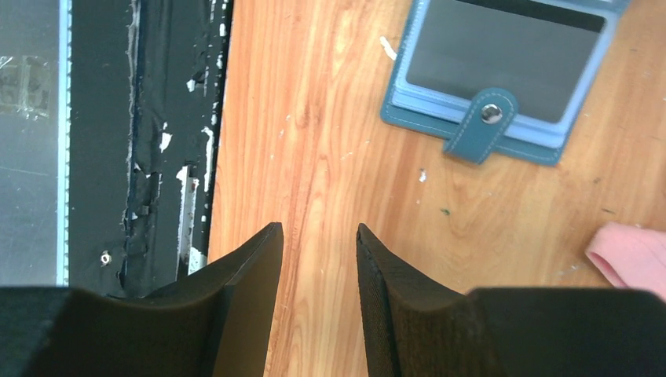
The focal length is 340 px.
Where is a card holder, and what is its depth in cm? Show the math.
Location: (498, 62)
Edge pixels: (389, 82), (592, 82)
Apparent size = 592 - 389 = 203 px
Actual size ≈ 10.4 cm
Depth = focal length * actual size / apparent size = 340 * 10.4 / 203 = 17.4 cm
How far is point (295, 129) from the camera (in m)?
0.22
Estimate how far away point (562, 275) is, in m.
0.20
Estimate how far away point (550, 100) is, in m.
0.18
